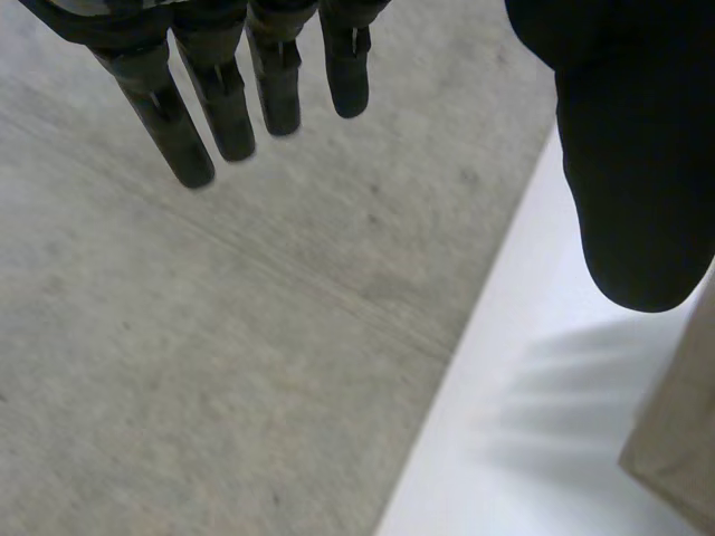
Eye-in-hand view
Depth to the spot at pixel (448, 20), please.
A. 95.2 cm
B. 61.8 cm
B. 61.8 cm
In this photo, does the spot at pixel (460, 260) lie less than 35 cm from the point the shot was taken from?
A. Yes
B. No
B. No
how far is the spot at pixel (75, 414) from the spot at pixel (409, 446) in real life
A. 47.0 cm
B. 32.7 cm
B. 32.7 cm
